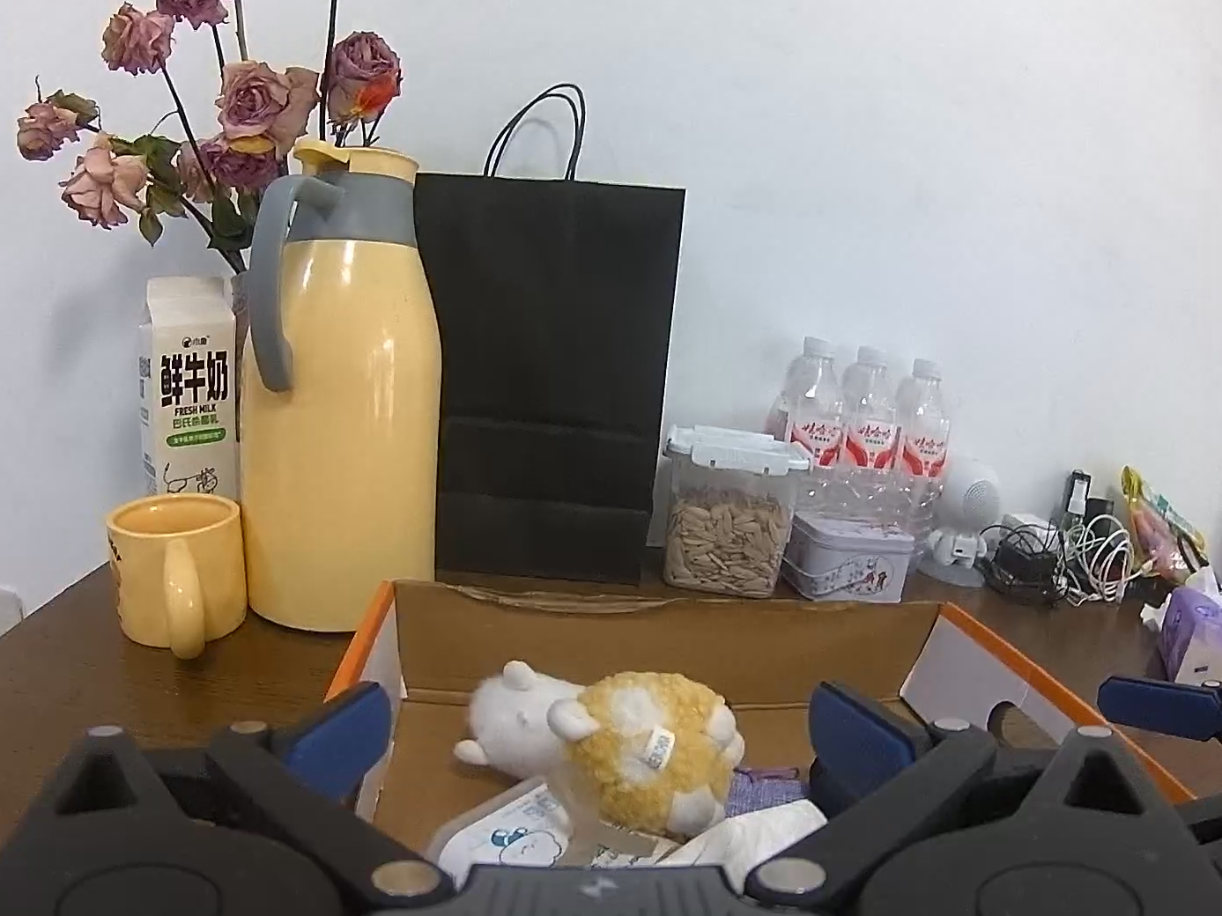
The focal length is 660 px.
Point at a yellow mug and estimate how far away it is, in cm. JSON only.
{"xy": [176, 550], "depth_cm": 32.3}
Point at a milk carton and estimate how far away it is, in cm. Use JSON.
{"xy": [187, 331], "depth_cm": 41.8}
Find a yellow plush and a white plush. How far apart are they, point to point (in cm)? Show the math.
Yellow plush: pixel (651, 749), depth ≈ 19.4 cm
White plush: pixel (514, 741), depth ≈ 26.2 cm
Gap in the image plane ≈ 5.5 cm
Depth gap = 26.2 − 19.4 = 6.8 cm
Straight-line distance = √(gap in the image plane² + depth gap²) = √(5.5² + 6.8²) = 8.7 cm
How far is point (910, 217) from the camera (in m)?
0.59
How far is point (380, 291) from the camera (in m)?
0.37
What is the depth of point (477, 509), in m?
0.53
